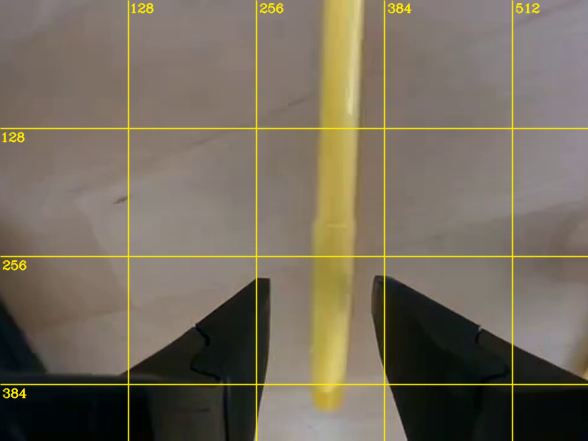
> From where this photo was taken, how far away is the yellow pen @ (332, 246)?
~11.5 cm
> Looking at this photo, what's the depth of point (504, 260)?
~11.9 cm
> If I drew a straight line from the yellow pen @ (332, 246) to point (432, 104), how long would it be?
~4.7 cm
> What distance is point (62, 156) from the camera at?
~12.5 cm
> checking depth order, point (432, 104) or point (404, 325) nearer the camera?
point (404, 325)
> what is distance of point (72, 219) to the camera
~13.2 cm
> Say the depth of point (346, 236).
~11.4 cm
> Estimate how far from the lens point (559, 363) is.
~12.8 cm
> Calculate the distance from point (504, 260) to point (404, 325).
~5.5 cm
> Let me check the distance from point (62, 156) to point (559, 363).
~17.2 cm
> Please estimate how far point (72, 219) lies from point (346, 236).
~9.3 cm
